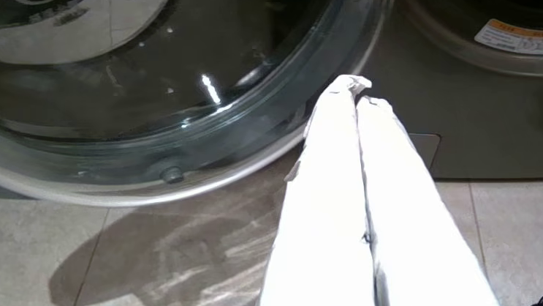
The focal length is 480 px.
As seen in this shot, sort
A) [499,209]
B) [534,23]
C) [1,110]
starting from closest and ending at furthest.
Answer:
[1,110]
[534,23]
[499,209]

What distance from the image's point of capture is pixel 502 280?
0.755 m

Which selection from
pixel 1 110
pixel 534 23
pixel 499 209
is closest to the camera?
pixel 1 110

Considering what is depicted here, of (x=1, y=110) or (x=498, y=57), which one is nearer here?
(x=1, y=110)

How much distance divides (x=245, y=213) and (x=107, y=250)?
23.8 centimetres

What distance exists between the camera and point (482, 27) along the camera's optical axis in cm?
62.9

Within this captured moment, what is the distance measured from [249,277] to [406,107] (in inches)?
14.54

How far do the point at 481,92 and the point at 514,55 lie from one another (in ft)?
0.226

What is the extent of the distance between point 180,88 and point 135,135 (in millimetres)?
61

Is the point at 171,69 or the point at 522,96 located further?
the point at 522,96

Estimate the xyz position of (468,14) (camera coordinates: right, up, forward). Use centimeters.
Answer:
(26.5, 18.8, 62.0)

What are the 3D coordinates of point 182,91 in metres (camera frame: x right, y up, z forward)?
(-0.084, 0.059, 0.466)

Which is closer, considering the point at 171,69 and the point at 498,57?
the point at 171,69

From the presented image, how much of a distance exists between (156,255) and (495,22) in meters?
0.638

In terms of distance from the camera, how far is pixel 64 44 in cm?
40.3

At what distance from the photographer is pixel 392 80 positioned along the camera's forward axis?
2.216 feet

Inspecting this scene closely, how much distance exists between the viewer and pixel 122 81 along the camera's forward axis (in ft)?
1.447

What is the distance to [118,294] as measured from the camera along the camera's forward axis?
79.3 centimetres

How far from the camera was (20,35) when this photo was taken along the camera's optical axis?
384 mm

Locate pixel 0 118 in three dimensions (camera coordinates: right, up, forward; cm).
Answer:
(-21.7, 2.9, 40.3)

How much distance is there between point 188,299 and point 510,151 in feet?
1.912

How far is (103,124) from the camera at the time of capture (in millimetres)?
448

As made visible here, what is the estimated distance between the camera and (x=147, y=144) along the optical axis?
45.9 centimetres
